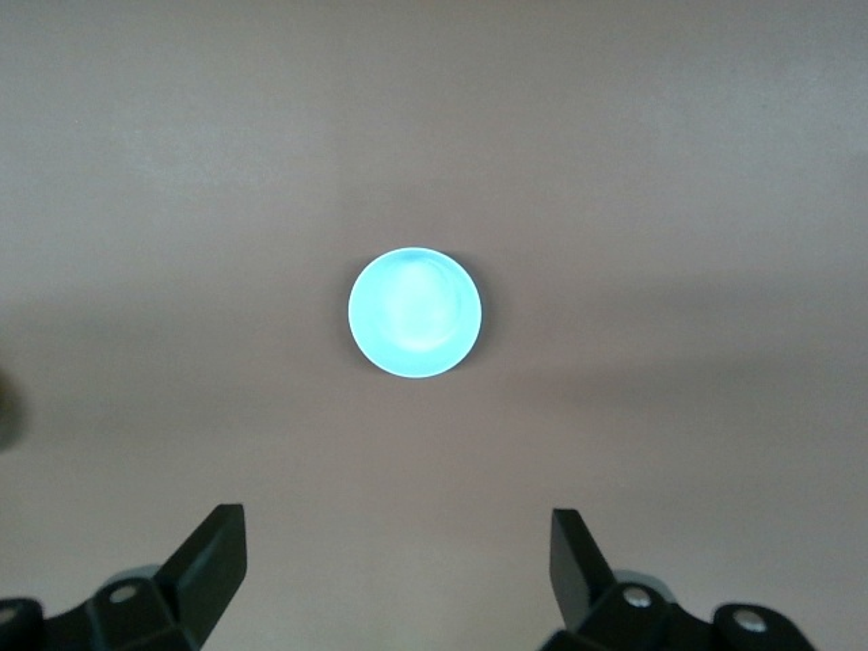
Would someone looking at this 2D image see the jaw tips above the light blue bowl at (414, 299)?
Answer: No.
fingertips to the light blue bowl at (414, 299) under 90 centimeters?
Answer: Yes.
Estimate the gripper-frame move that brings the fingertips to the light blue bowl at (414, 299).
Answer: Left: 0.8 centimeters, up: 4.7 centimeters and forward: 35.6 centimeters.
